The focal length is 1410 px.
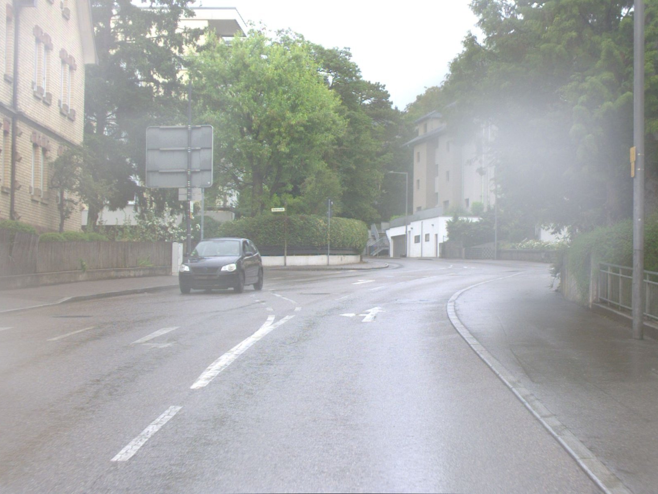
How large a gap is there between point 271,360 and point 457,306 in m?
12.8

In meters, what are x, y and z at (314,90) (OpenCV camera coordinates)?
(-0.71, -7.45, 67.62)

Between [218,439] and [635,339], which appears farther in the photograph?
[635,339]

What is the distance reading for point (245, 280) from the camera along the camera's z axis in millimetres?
36577

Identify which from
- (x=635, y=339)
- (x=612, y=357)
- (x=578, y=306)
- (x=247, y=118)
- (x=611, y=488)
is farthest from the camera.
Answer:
(x=247, y=118)

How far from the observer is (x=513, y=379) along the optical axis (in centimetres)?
1425

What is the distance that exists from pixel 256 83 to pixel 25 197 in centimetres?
2936

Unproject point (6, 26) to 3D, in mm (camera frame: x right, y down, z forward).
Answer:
(-8587, -5835, 37501)

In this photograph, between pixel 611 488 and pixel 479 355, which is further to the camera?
pixel 479 355

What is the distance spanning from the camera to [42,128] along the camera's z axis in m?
40.5

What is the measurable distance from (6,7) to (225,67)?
30.8 metres

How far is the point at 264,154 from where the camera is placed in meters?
67.1

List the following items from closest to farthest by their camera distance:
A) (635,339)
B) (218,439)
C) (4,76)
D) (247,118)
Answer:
(218,439)
(635,339)
(4,76)
(247,118)

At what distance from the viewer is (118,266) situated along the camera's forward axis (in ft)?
135

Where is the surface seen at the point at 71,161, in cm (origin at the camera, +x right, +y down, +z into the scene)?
(-779, -256, 4266)

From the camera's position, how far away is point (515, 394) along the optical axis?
13350 mm

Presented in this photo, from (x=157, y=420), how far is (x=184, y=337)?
8932 millimetres

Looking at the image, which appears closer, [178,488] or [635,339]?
[178,488]

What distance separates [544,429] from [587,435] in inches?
22.1

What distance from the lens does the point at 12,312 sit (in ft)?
87.9

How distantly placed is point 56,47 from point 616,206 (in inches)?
760

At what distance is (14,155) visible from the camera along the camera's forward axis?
38154mm

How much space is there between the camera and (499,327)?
2180 cm
